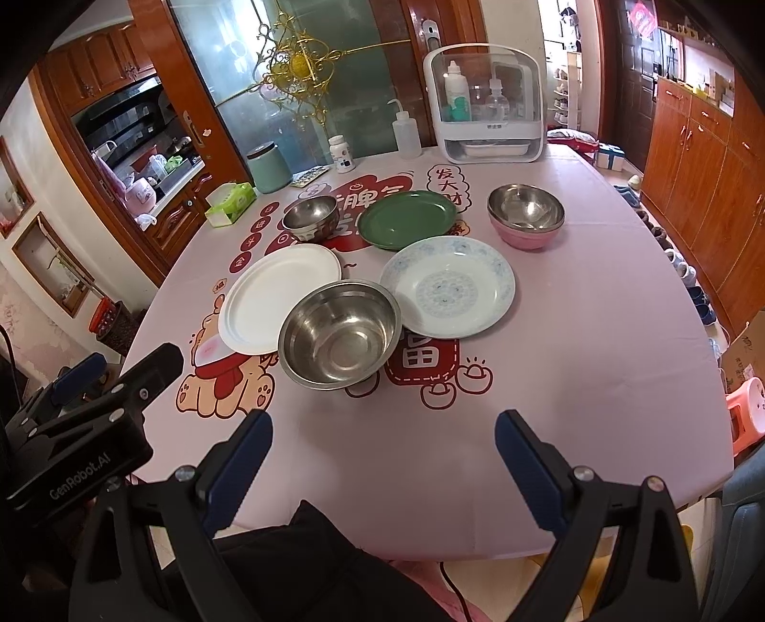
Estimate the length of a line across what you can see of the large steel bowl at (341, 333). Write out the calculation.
Real size ≈ 15.1 cm
Opposite edges: (280, 362), (398, 307)
Apparent size = √((398 - 280)² + (362 - 307)²) = 130 px
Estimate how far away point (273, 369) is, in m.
0.384
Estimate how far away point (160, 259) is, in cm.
118.7
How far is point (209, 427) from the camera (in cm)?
35.1
